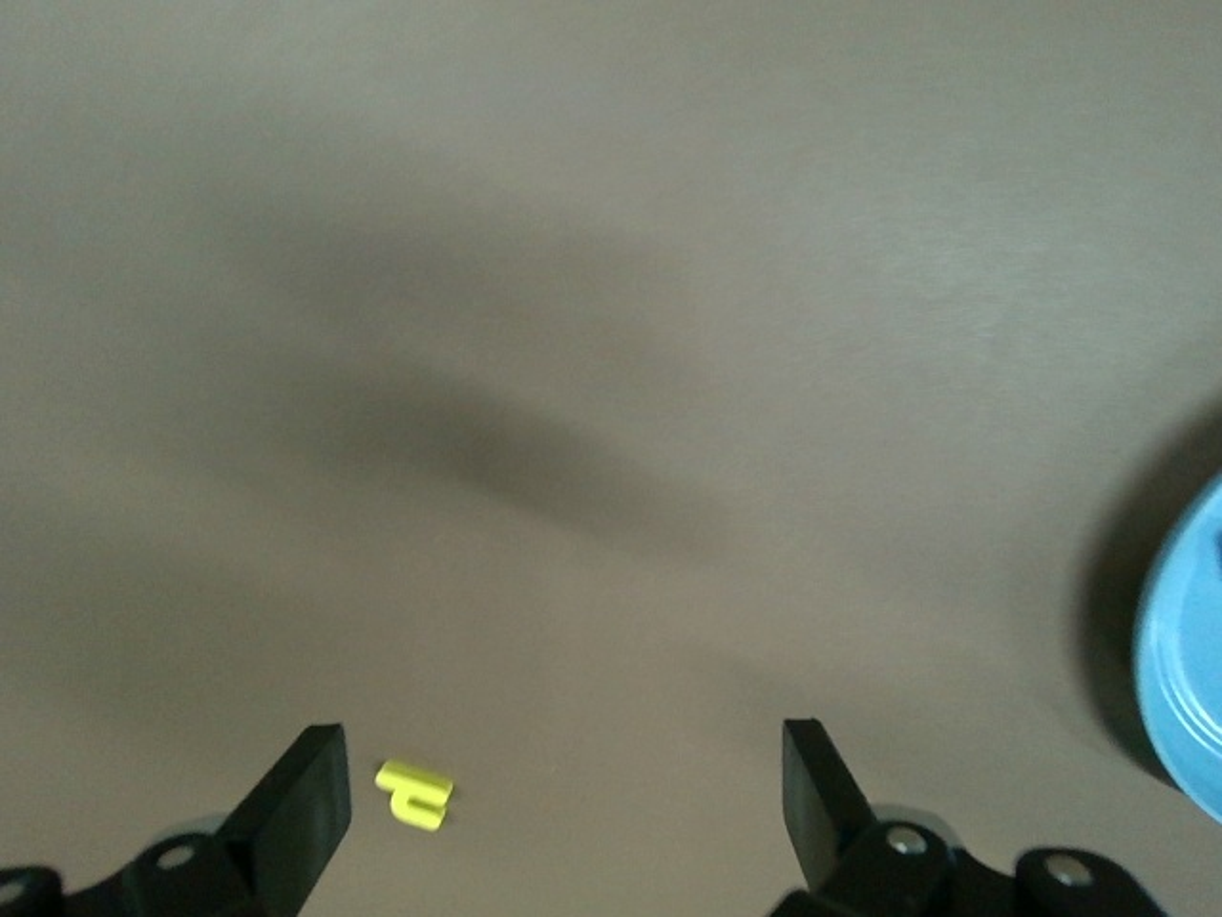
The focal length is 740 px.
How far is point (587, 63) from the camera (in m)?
0.249
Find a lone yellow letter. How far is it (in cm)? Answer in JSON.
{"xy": [413, 795], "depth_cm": 33.0}
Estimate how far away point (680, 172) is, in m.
0.256
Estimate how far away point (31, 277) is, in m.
0.286
